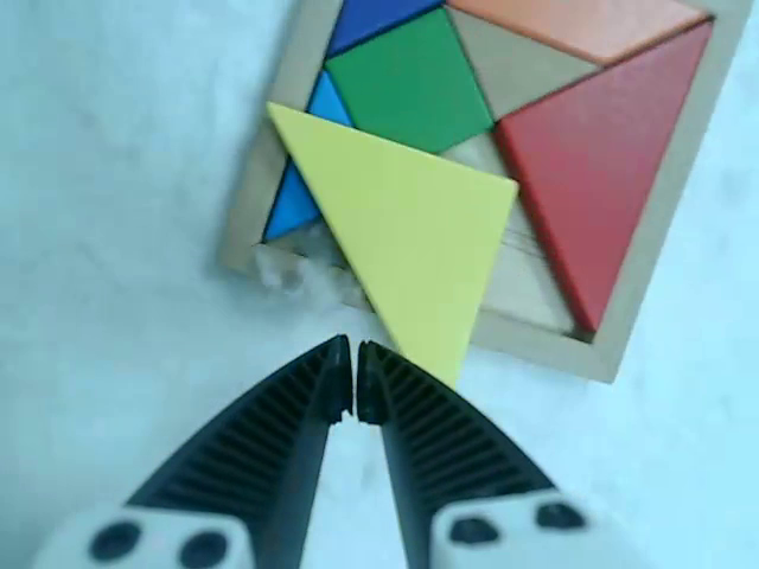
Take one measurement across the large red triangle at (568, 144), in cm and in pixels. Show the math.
Real span: about 5.0 cm
Edge pixels: (502, 119), (653, 177)
Apparent span = sqrt((653 - 502)^2 + (177 - 119)^2) = 162 px
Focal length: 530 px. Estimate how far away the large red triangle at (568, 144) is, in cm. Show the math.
Depth = focal length * real span / apparent span = 530 * 5.0 / 162 = 16.4 cm
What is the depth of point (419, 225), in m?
0.155
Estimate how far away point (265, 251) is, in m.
0.153
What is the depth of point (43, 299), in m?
0.158
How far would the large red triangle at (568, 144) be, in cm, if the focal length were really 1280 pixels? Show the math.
Depth = focal length * real span / apparent span = 1280 * 5.0 / 162 = 39.5 cm
